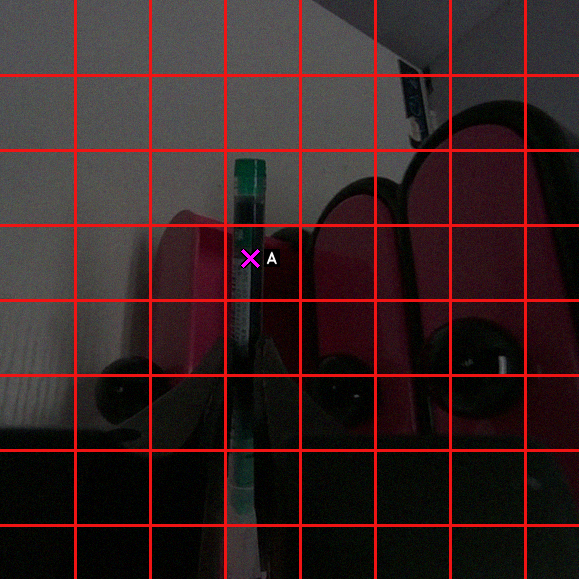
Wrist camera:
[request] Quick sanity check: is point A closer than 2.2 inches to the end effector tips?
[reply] Yes
